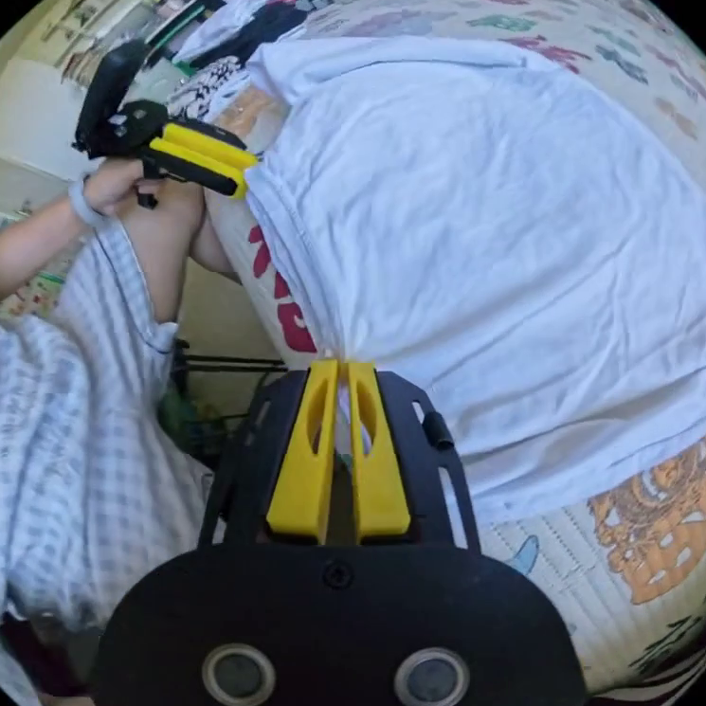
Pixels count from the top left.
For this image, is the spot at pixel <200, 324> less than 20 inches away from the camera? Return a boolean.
false
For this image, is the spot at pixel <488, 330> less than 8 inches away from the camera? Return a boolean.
true
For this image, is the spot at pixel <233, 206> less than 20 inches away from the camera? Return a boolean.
true
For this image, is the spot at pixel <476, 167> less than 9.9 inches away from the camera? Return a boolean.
true
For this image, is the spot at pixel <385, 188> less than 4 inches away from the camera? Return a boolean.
false
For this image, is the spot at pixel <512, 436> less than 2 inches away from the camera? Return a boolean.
false
